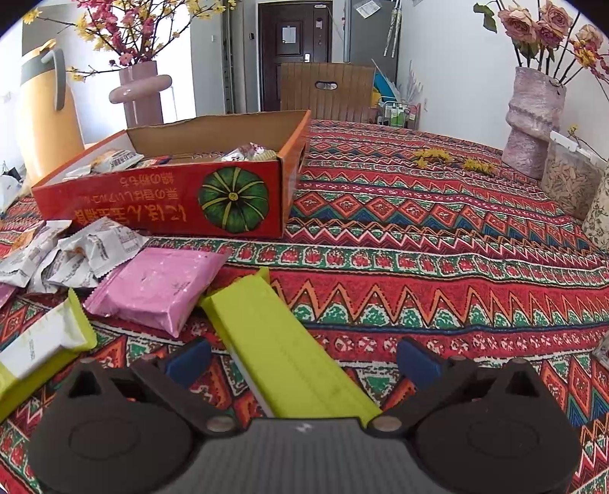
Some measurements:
Prompt: closest to cam between point 355,152 and the patterned tablecloth at 438,235?
Response: The patterned tablecloth at 438,235.

Prompt: how far between point 151,79 and point 374,356
Response: Around 64.2 cm.

Prompt: Is it point 391,88 or point 374,356 that's farther from the camera?
Response: Point 391,88.

Prompt: Now find how far the patterned tablecloth at 438,235 is from point 203,77.
Response: Around 316.6 cm.

Prompt: I need to know: is point 151,79 nearer the camera than point 203,77 is? (yes/no)
Response: Yes.

